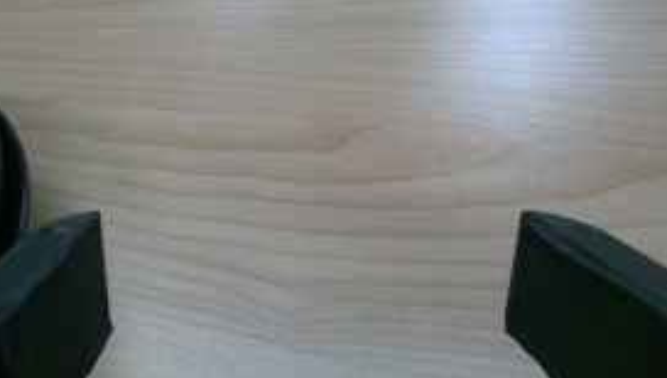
1. Is the point at column 38, row 180 more in the foreground than the point at column 42, row 258?
no
2. Between the point at column 57, row 322 and the point at column 342, row 20, which is nearer the lens?
It looks like the point at column 57, row 322 is nearer.
3. Need to know the nearer one: the point at column 28, row 11 or the point at column 454, row 227.
The point at column 454, row 227 is the nearer one.
